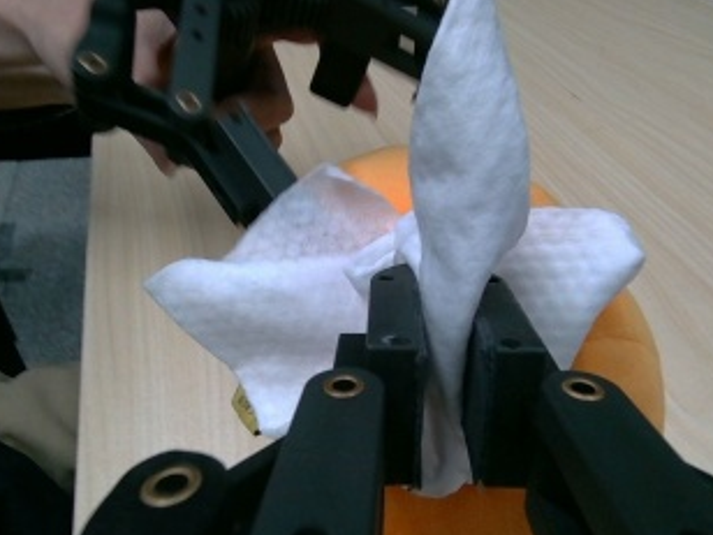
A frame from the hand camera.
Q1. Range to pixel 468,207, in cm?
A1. 7

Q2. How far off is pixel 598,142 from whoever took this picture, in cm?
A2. 33

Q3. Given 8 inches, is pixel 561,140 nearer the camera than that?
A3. no

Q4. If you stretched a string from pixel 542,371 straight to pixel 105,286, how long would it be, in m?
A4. 0.25

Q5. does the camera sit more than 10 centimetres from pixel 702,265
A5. yes

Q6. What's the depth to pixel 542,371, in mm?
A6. 69

